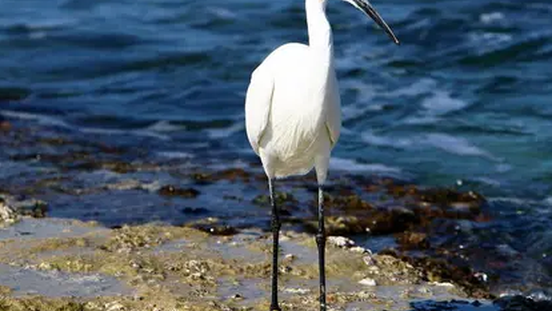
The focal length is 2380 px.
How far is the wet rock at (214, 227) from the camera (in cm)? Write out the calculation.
Edges: (192, 221), (237, 233)
True size ≈ 31.2 cm
Apparent size = √((237 - 192)² + (233 - 221)²) = 47 px
Depth = focal length × true size / apparent size = 2380 × 31.2 / 47 = 1579.9 cm
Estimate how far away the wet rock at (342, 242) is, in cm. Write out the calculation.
Edges: (326, 237), (354, 245)
True size ≈ 18.4 cm
Apparent size = √((354 - 326)² + (245 - 237)²) = 29 px
Depth = focal length × true size / apparent size = 2380 × 18.4 / 29 = 1510.1 cm
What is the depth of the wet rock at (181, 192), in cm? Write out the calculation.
Edges: (158, 189), (199, 194)
True size ≈ 30.6 cm
Apparent size = √((199 - 158)² + (194 - 189)²) = 41 px
Depth = focal length × true size / apparent size = 2380 × 30.6 / 41 = 1776.3 cm
